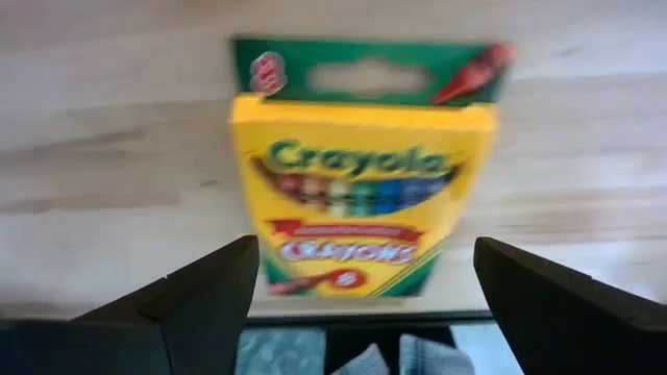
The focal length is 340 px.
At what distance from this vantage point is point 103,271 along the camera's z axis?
160 mm

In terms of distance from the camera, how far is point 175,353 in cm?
6.3

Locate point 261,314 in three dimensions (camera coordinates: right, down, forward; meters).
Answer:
(-0.042, 0.069, 0.190)

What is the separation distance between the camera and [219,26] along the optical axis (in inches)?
3.08

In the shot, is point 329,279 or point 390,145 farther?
point 329,279

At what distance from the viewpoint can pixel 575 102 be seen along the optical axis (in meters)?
0.09

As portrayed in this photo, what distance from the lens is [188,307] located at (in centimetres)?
6.7

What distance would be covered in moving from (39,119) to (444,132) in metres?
0.12

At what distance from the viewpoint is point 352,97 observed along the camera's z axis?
3.61 inches

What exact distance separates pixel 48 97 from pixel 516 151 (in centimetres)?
13.7

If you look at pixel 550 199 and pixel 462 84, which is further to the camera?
pixel 550 199

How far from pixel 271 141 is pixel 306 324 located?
0.14 meters

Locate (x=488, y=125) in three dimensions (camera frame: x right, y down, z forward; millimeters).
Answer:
(39, -17, 87)

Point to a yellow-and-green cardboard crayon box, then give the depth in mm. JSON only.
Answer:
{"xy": [363, 195], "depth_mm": 103}

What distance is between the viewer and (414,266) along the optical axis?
135mm

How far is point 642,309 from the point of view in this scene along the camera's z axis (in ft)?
0.20

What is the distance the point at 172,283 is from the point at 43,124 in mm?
70
